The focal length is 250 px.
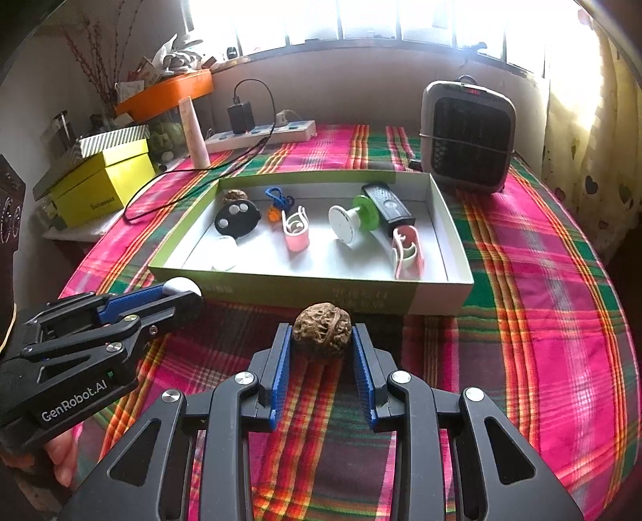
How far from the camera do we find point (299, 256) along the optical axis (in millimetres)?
208

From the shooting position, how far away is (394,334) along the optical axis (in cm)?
15.2

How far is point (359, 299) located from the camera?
15.1 cm

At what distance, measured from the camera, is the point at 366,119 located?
52.7cm

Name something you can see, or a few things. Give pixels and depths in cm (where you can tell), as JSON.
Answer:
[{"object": "brown wrinkled walnut", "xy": [322, 331], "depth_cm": 10.8}, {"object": "pink-and-green plaid cloth", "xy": [542, 321]}, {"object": "white-and-green spool", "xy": [353, 219], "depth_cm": 19.1}, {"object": "pink clip", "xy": [296, 235], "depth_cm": 20.0}]

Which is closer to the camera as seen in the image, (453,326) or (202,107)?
(453,326)

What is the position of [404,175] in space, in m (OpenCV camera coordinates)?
(0.087, -0.095, 0.229)

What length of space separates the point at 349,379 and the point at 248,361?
0.217 feet

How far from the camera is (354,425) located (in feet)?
0.38

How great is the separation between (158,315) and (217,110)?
0.70m

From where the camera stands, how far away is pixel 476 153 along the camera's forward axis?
217mm

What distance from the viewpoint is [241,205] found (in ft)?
0.78

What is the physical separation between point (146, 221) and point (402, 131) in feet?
1.66

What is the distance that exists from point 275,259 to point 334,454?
0.16m

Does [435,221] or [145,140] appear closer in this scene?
[435,221]

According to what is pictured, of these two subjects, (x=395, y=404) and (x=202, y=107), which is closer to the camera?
(x=395, y=404)

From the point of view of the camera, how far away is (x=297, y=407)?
0.13m

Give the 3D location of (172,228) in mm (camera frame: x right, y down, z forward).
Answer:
(-188, -52, 274)
